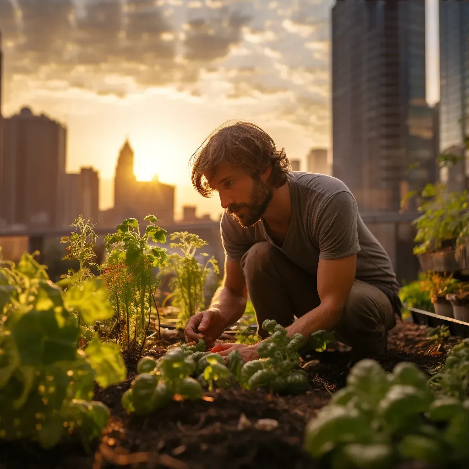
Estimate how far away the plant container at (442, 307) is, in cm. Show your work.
Opposite edges: (443, 296), (443, 316)
Actual size ~ 14.9 cm
Size in pixels = 316 - 296 = 20 px
Focal length ~ 420 px
Depth = focal length * actual size / size in pixels = 420 * 14.9 / 20 = 312.9 cm
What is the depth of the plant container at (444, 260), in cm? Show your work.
Opposite edges: (420, 267), (463, 259)
Actual size ~ 33.8 cm
Size in pixels = sqrt((463 - 420)**2 + (267 - 259)**2) = 44 px
Depth = focal length * actual size / size in pixels = 420 * 33.8 / 44 = 322.6 cm
